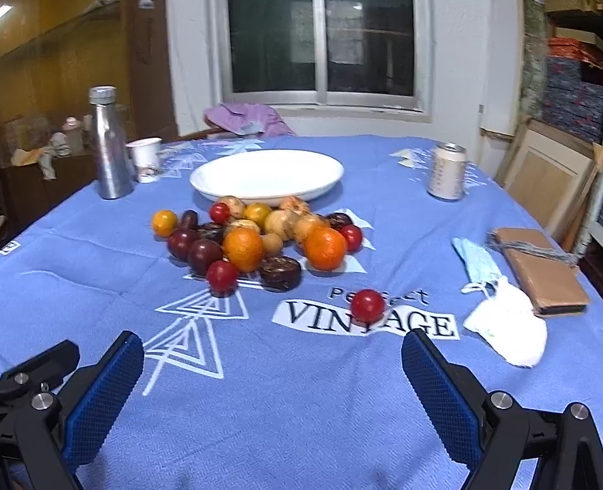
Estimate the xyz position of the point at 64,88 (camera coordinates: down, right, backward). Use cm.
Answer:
(-92.1, -135.5, -133.4)

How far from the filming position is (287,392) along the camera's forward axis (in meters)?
0.213

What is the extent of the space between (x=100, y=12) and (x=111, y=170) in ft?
4.023

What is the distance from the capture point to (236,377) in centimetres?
22.3

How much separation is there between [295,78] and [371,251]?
1564 mm

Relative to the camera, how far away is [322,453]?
170 mm

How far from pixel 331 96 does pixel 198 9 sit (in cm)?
88.4

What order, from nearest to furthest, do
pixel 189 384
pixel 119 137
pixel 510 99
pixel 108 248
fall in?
pixel 189 384 → pixel 108 248 → pixel 119 137 → pixel 510 99

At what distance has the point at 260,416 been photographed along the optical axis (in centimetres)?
19.5

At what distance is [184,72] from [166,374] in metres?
1.742

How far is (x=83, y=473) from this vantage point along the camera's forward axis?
0.135 m

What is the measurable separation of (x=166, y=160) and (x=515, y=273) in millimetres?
772

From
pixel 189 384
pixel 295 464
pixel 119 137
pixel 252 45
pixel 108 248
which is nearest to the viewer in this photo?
pixel 295 464

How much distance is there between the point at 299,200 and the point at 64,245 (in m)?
0.359

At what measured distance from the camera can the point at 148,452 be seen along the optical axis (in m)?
0.161

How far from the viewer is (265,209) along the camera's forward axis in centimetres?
41.4

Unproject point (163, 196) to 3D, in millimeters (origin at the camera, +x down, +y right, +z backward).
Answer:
(-87, -247, -541)

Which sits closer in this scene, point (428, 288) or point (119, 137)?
point (428, 288)

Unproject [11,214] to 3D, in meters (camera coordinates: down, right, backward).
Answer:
(-0.188, -1.791, -1.392)

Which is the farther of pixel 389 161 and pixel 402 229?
pixel 389 161

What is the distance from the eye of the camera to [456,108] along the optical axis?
1.461m

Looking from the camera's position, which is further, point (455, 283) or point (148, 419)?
point (455, 283)

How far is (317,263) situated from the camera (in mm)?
335
